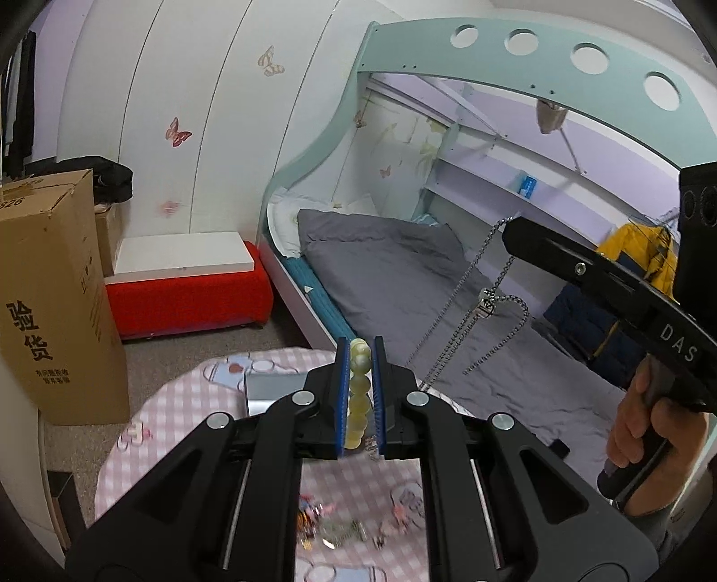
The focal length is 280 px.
**Question:** camera to the spot at pixel <261, 423> distance pls
A. 2.6 centimetres
B. 4.1 centimetres
C. 6.7 centimetres
**Answer:** C

**Question:** Using depth, how far is the spot at pixel <152, 303> from the spot at pixel <335, 165>?
A. 188.2 centimetres
B. 115.5 centimetres
C. 70.8 centimetres
D. 43.4 centimetres
**Answer:** B

**Question:** What distance separates the spot at pixel <417, 412> from the camera?
A. 27.3 centimetres
B. 7.2 centimetres
C. 14.1 centimetres
D. 52.9 centimetres
**Answer:** B

